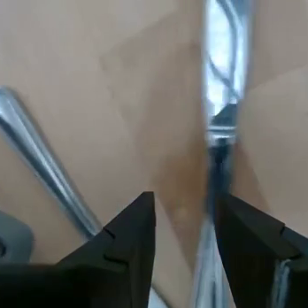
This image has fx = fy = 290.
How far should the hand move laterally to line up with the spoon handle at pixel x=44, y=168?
Left 7 centimetres

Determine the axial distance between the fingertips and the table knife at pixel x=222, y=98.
4 centimetres

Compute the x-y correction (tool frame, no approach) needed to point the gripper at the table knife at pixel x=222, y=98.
Right 2 centimetres, then up 3 centimetres

